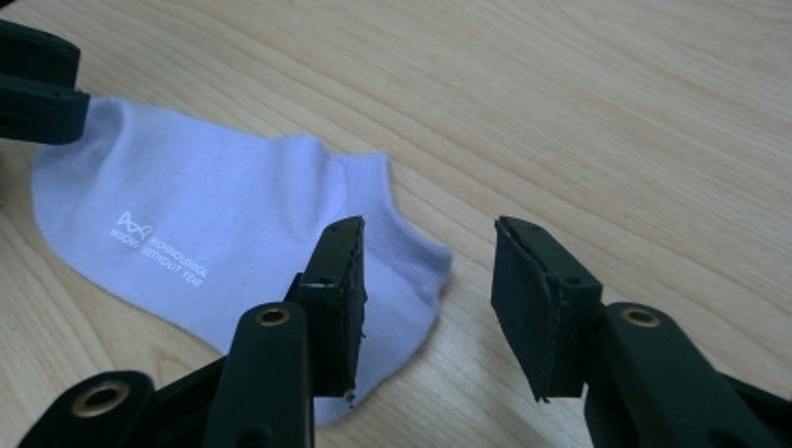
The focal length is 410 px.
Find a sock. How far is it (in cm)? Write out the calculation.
Pixel: (185, 206)
Edges: (198, 337), (272, 139)
Apparent size = sqrt((272 - 198)^2 + (337 - 139)^2) = 211 px
Actual size: about 8.3 cm
Depth = focal length * actual size / apparent size = 410 * 8.3 / 211 = 16.1 cm
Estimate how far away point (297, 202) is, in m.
0.149
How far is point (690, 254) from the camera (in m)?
0.132
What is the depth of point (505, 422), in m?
0.114
